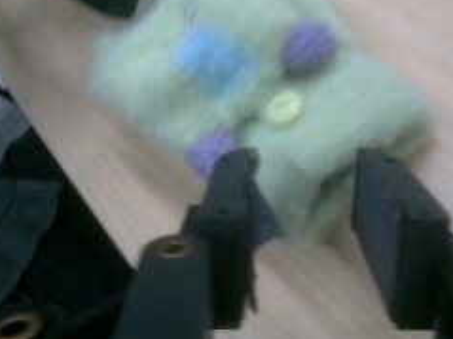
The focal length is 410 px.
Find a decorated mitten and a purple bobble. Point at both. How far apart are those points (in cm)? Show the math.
Decorated mitten: at (237, 69), depth ≈ 13.0 cm
Purple bobble: at (309, 46), depth ≈ 12.4 cm
Offset in the image plane ≈ 2.3 cm
Depth offset = 13.0 - 12.4 = 0.6 cm
Straight-line distance = sqrt(offset in the image plane^2 + depth offset^2) = sqrt(2.3^2 + 0.6^2) = 2.4 cm
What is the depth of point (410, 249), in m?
0.070
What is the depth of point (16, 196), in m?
0.301
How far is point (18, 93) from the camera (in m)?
0.224
